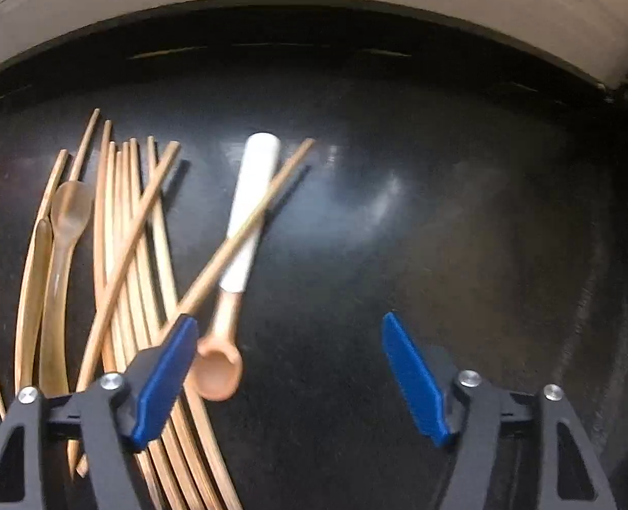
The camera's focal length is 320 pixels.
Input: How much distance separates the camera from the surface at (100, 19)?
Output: roughly 16.7 centimeters
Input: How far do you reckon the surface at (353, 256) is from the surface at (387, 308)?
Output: roughly 3.2 centimeters
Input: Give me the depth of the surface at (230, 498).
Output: roughly 12.1 centimeters
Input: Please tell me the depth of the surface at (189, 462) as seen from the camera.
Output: roughly 12.4 centimeters
